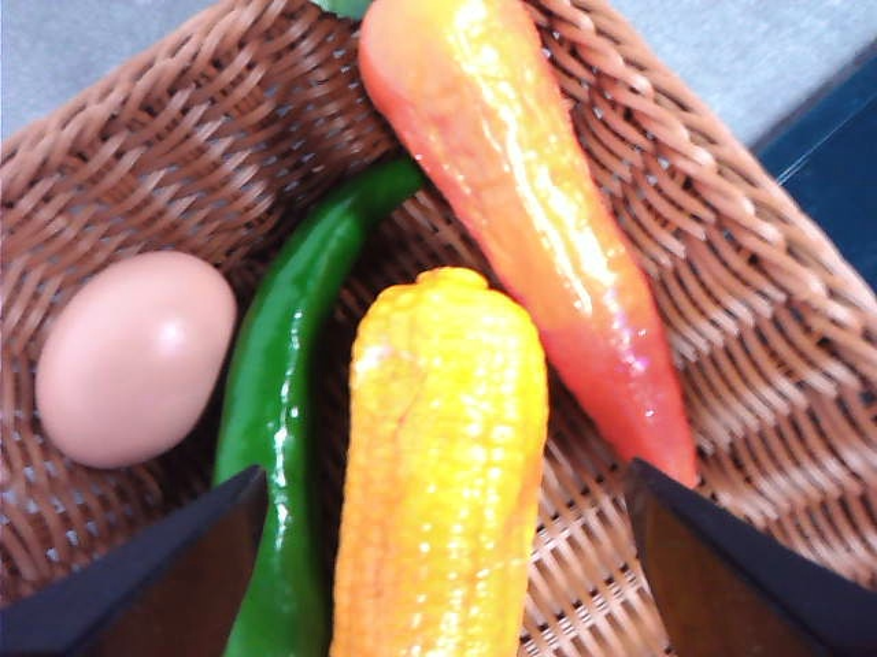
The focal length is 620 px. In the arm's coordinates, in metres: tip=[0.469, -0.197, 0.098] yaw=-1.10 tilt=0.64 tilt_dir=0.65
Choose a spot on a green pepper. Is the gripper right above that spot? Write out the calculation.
Green pepper: pixel (284, 616)
Spot straight below the gripper: (459, 480)
Offset right in the picture ~ -0.044 m
Offset up in the picture ~ -0.030 m
Picture right, in the arm's axes = (cos(yaw), sin(yaw)) = (cos(-1.10), sin(-1.10)) = (0.454, -0.891)
Picture up, in the arm's axes = (-sin(yaw), cos(yaw)) = (0.891, 0.454)
Move = offset right * picture right + offset up * picture up = -0.044 * (0.454, -0.891) + (-0.030) * (0.891, 0.454) = (-0.047, 0.026) m
Goal = tip + move = (0.469, -0.197) + (-0.047, 0.026) = (0.422, -0.171) m
Distance to move = sqrt((-0.047)**2 + 0.026**2) = 0.054 m
Lined up (within 0.02 m)? 0.054 >= 0.02, so no
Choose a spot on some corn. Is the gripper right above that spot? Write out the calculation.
Corn: pixel (448, 389)
Spot straight below the gripper: (459, 480)
Offset right in the picture ~ -0.002 m
Offset up in the picture ~ 0.019 m
Picture right, in the arm's axes = (cos(yaw), sin(yaw)) = (cos(-1.10), sin(-1.10)) = (0.454, -0.891)
Picture up, in the arm's axes = (-sin(yaw), cos(yaw)) = (0.891, 0.454)
Move = offset right * picture right + offset up * picture up = -0.002 * (0.454, -0.891) + 0.019 * (0.891, 0.454) = (0.016, 0.010) m
Goal = tip + move = (0.469, -0.197) + (0.016, 0.010) = (0.485, -0.187) m
Distance to move = sqrt(0.016**2 + 0.010**2) = 0.019 m
Lined up (within 0.02 m)? 0.019 < 0.02, so yes
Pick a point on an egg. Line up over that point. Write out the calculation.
Egg: pixel (129, 366)
Spot straight below the gripper: (459, 480)
Offset right in the picture ~ -0.084 m
Offset up in the picture ~ 0.029 m
Picture right, in the arm's axes = (cos(yaw), sin(yaw)) = (cos(-1.10), sin(-1.10)) = (0.454, -0.891)
Picture up, in the arm's axes = (-sin(yaw), cos(yaw)) = (0.891, 0.454)
Move = offset right * picture right + offset up * picture up = -0.084 * (0.454, -0.891) + 0.029 * (0.891, 0.454) = (-0.012, 0.088) m
Goal = tip + move = (0.469, -0.197) + (-0.012, 0.088) = (0.457, -0.109) m
Distance to move = sqrt((-0.012)**2 + 0.088**2) = 0.089 m
Lined up already (within 0.02 m)? 0.089 >= 0.02, so no
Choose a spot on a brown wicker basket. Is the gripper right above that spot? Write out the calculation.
Brown wicker basket: pixel (199, 151)
Spot straight below the gripper: (459, 480)
Offset right in the picture ~ -0.071 m
Offset up in the picture ~ 0.089 m
Picture right, in the arm's axes = (cos(yaw), sin(yaw)) = (cos(-1.10), sin(-1.10)) = (0.454, -0.891)
Picture up, in the arm's axes = (-sin(yaw), cos(yaw)) = (0.891, 0.454)
Move = offset right * picture right + offset up * picture up = -0.071 * (0.454, -0.891) + 0.089 * (0.891, 0.454) = (0.047, 0.104) m
Goal = tip + move = (0.469, -0.197) + (0.047, 0.104) = (0.516, -0.093) m
Distance to move = sqrt(0.047**2 + 0.104**2) = 0.114 m
Lined up (within 0.02 m)? 0.114 >= 0.02, so no
